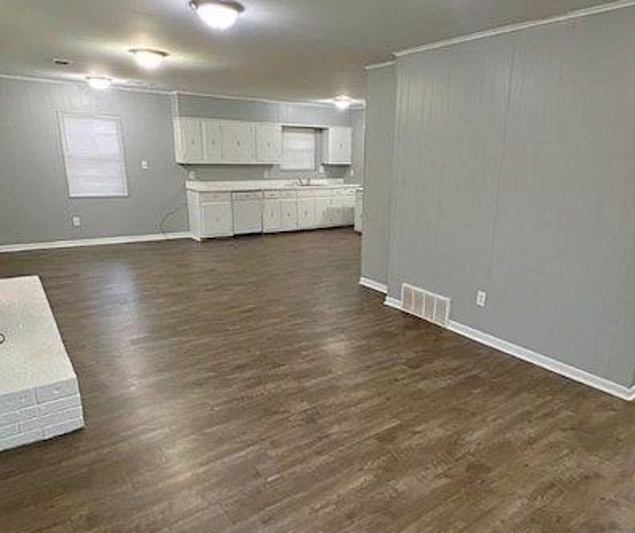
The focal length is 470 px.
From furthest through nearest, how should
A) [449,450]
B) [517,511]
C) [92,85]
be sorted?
[92,85]
[449,450]
[517,511]

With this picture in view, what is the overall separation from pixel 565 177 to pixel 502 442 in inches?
73.7

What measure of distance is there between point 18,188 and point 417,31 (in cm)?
621

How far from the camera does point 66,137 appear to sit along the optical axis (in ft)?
24.4

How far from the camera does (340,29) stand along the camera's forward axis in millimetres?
3730

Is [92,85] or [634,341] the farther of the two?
[92,85]

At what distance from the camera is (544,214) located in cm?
336

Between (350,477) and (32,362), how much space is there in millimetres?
1973

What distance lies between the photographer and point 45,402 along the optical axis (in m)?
2.60

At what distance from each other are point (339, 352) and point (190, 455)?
5.13 feet

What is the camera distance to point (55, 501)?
2.15 meters

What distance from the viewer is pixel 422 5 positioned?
307cm

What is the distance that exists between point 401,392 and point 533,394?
2.94 ft

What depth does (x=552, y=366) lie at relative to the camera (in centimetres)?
339

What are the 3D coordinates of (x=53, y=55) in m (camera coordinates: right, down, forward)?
(-2.77, -2.21, 5.29)

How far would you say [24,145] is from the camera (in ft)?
23.4

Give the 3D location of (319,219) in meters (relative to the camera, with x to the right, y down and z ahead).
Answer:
(0.08, -0.92, 9.50)

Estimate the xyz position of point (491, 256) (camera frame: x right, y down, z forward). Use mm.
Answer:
(1448, -75, 3793)

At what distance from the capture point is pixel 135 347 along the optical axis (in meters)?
3.84

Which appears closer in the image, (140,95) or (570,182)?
(570,182)

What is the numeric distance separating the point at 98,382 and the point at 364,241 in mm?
3249

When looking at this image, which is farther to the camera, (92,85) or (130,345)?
(92,85)

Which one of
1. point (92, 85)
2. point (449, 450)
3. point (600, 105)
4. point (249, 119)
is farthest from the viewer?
point (249, 119)
